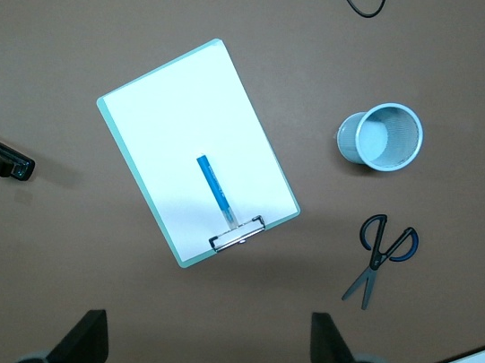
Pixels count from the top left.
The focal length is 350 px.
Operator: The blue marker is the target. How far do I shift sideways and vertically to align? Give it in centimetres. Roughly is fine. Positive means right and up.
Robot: -3, 5
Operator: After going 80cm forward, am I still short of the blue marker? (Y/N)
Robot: N
